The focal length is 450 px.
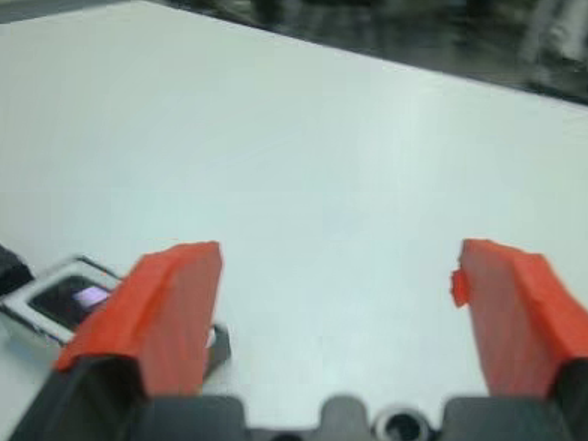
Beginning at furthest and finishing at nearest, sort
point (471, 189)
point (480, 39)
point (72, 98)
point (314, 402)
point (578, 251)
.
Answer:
point (480, 39) → point (72, 98) → point (471, 189) → point (578, 251) → point (314, 402)

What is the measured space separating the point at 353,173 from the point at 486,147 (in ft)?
0.51

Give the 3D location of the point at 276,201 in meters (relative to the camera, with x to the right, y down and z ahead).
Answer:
(-0.013, -0.014, 0.352)

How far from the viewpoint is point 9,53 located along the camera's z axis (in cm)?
62.6

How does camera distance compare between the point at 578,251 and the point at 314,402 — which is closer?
the point at 314,402

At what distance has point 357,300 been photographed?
25.9cm

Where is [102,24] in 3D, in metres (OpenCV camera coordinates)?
(-0.283, -0.287, 0.753)

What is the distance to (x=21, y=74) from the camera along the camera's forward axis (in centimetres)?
56.2

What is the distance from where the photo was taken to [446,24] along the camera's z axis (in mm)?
3174

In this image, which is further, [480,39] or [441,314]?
[480,39]

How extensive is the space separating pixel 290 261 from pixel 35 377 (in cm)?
14.9

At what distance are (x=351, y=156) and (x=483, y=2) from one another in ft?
10.29

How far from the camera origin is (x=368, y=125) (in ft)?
1.58

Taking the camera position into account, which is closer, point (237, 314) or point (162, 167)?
point (237, 314)

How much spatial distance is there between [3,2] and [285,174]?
0.79 meters

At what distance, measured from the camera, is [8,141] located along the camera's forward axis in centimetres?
42.3

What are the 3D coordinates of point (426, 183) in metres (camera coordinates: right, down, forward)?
(0.114, -0.031, 0.384)

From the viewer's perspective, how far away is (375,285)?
0.27 m

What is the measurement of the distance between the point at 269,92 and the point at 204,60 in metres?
0.14

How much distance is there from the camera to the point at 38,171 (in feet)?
1.25

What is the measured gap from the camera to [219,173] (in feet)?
1.27

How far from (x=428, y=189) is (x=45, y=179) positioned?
0.989ft

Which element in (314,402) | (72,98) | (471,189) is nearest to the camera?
(314,402)
